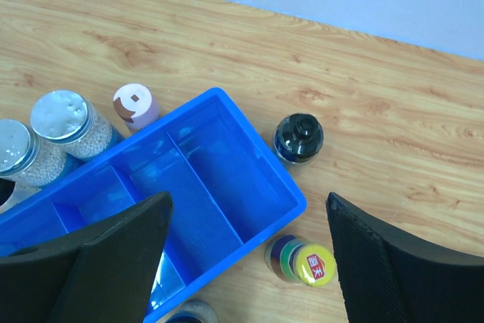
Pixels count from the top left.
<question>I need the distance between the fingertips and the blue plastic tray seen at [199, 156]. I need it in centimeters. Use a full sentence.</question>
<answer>Measured at the fingertips, my distance to the blue plastic tray seen at [199, 156] is 30.6 centimeters.</answer>
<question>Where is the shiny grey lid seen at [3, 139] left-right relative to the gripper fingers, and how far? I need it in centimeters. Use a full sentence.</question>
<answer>The horizontal offset in the image from the tool tip to the shiny grey lid seen at [3, 139] is 24.6 centimeters left.</answer>
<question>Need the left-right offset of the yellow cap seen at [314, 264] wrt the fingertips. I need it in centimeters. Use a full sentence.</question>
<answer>The left/right displacement of the yellow cap seen at [314, 264] relative to the tool tip is 5.1 centimeters right.</answer>
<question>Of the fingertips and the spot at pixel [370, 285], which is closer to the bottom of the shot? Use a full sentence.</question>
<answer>The spot at pixel [370, 285] is closer to the bottom edge than the fingertips.</answer>
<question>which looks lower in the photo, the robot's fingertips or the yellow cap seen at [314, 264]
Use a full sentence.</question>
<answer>In the photo, the yellow cap seen at [314, 264] appears lower than the robot's fingertips.</answer>
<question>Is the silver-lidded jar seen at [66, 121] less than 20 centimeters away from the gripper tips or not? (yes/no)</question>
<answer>No.</answer>
